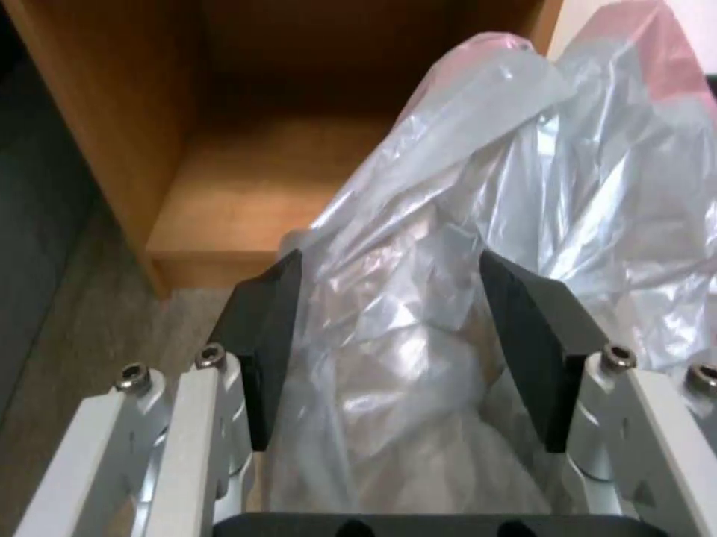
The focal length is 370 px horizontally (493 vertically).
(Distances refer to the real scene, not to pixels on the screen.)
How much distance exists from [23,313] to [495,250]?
49.9 cm

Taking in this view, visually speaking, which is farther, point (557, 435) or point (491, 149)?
point (491, 149)

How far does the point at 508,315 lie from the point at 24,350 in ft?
1.682

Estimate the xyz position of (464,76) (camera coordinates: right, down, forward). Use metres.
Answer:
(0.042, -0.055, 0.141)

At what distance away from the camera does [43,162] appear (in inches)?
16.27

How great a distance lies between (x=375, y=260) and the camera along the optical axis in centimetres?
13.3

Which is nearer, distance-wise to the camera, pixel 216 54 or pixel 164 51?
pixel 164 51

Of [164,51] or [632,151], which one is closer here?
[632,151]

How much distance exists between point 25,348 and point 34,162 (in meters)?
0.158

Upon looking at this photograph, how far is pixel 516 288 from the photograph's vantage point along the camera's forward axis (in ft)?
0.343

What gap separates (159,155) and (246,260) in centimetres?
14.2

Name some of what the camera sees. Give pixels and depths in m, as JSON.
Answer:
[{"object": "garbage bag", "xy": [478, 224], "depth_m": 0.133}]

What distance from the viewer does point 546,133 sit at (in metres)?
0.133

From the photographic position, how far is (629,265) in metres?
0.130

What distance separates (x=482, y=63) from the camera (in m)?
0.142

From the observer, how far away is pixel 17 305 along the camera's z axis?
388mm

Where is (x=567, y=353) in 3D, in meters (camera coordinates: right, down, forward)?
(0.048, 0.015, 0.082)

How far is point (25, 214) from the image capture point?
0.394m
